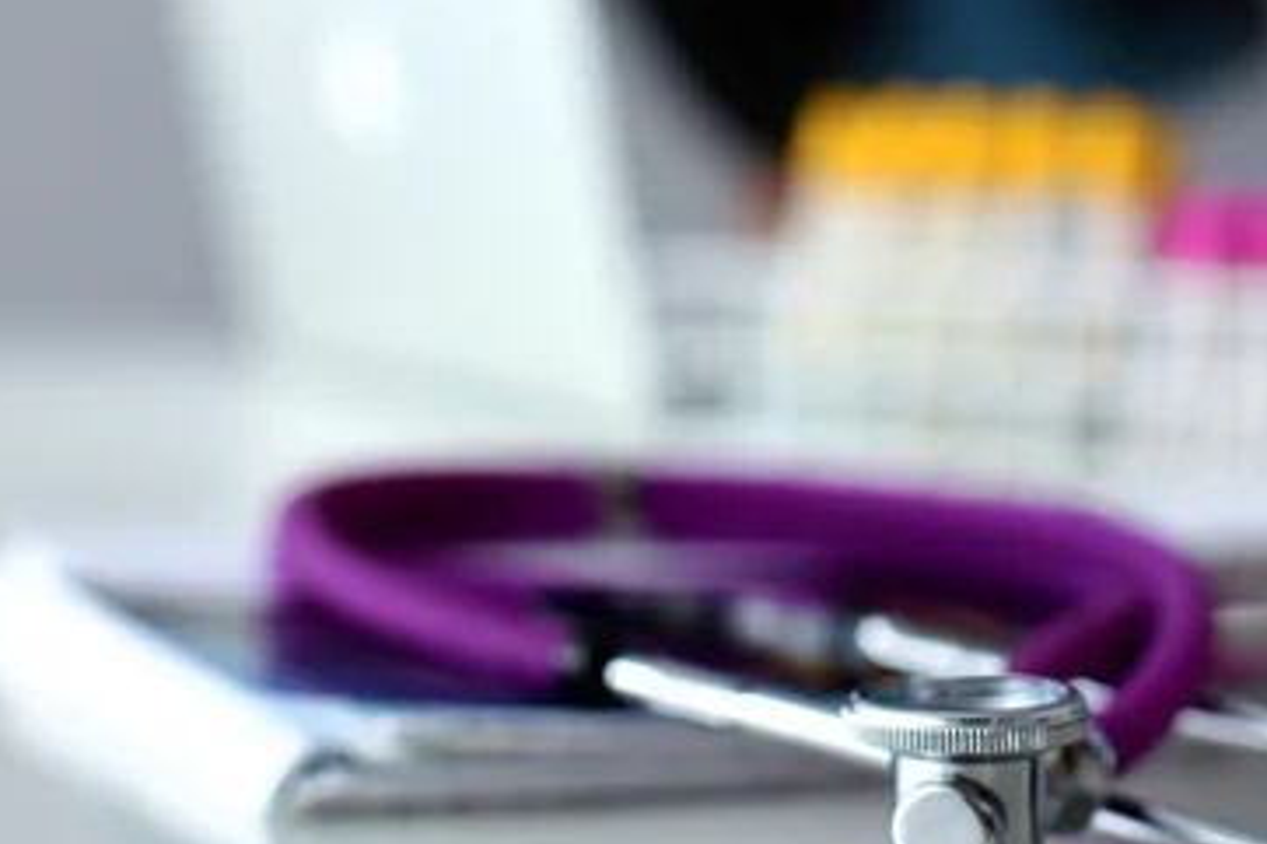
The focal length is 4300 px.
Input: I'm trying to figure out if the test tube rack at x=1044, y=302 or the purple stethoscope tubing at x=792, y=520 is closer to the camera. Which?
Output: the purple stethoscope tubing
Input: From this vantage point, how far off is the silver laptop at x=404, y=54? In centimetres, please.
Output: about 144.5 cm
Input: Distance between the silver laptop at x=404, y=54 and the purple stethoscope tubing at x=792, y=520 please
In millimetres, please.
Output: about 521 mm
